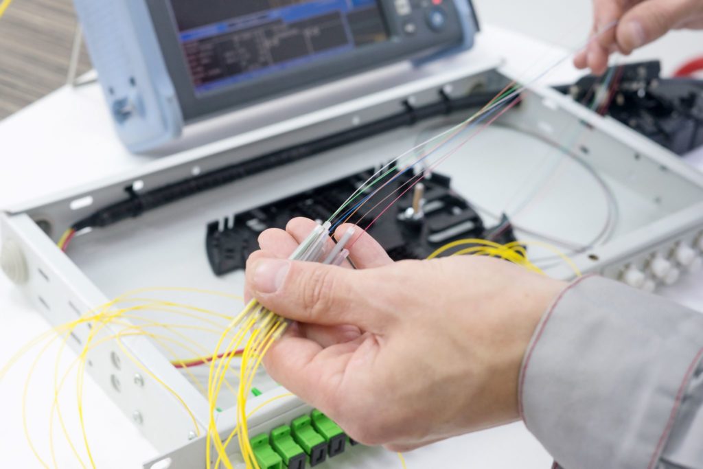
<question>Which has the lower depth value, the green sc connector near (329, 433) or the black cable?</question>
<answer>the green sc connector</answer>
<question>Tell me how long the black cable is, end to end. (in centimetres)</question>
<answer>33.4 centimeters</answer>
